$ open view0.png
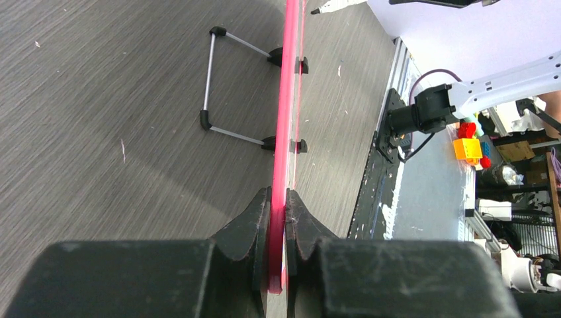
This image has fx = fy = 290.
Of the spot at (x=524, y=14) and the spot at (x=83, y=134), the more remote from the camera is the spot at (x=524, y=14).
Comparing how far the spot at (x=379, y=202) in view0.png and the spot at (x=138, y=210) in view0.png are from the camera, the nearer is the spot at (x=138, y=210) in view0.png.
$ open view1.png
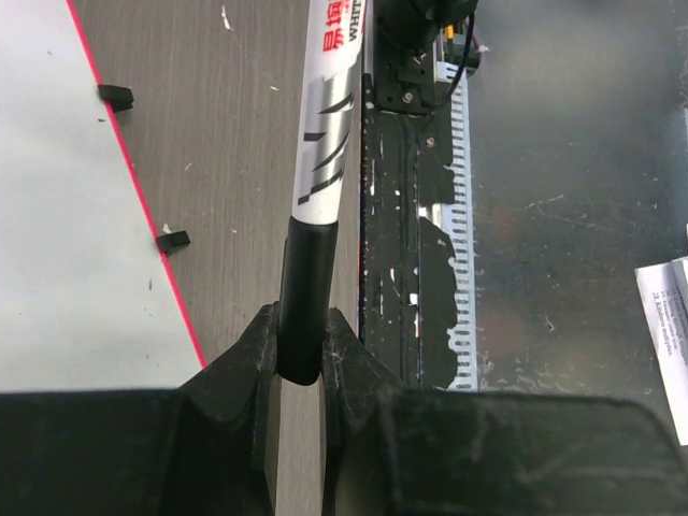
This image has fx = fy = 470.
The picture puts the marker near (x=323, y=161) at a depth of 3.6 in.
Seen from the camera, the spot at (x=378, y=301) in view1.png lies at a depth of 18.9 in.
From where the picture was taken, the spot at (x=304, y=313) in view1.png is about 4.2 in away.
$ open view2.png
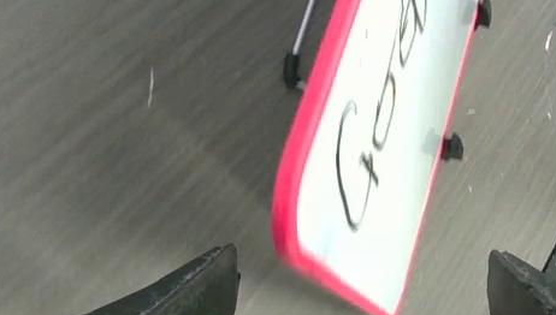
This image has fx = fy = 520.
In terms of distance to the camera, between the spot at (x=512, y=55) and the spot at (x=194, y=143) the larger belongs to the spot at (x=512, y=55).
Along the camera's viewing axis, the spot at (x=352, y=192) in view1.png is 19.3 in out.
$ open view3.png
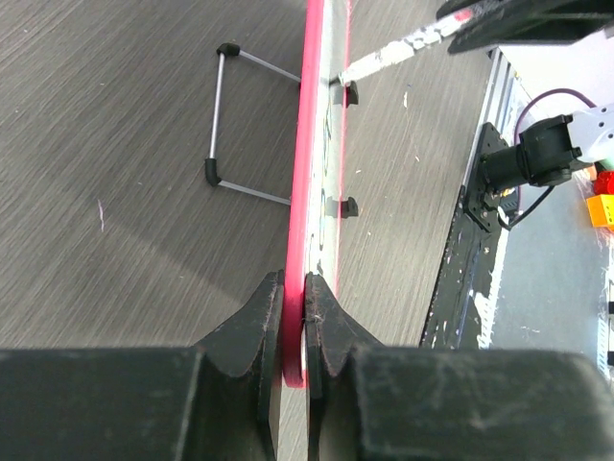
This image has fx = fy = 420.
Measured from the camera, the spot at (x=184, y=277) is 13.8 in away.
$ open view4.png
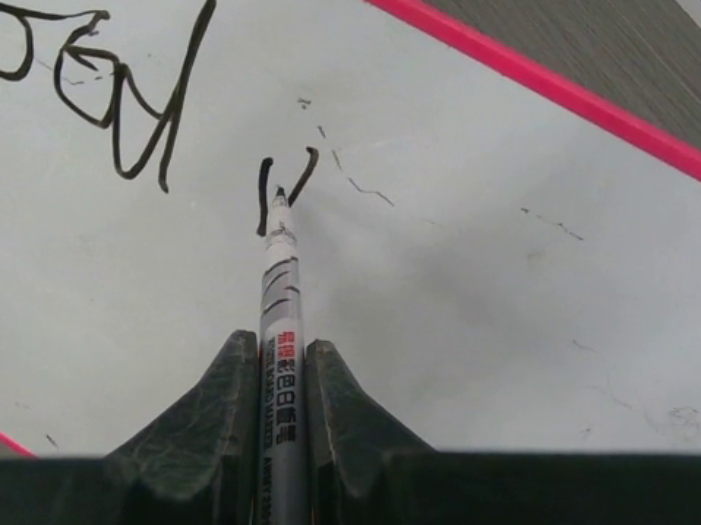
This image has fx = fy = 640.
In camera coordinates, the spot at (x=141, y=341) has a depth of 10.2 in.
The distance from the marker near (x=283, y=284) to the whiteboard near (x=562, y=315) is 3.6 in.
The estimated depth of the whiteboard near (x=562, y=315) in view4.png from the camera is 7.7 in.
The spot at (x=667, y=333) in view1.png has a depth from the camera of 23.1 in.
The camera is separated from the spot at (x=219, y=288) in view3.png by 14.4 in.
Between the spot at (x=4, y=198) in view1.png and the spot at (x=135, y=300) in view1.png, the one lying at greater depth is the spot at (x=135, y=300) in view1.png.
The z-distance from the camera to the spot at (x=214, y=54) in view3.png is 16.3 in.
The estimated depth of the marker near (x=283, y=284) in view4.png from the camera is 6.1 in.
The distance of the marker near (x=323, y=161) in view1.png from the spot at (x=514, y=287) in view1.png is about 19.1 in.
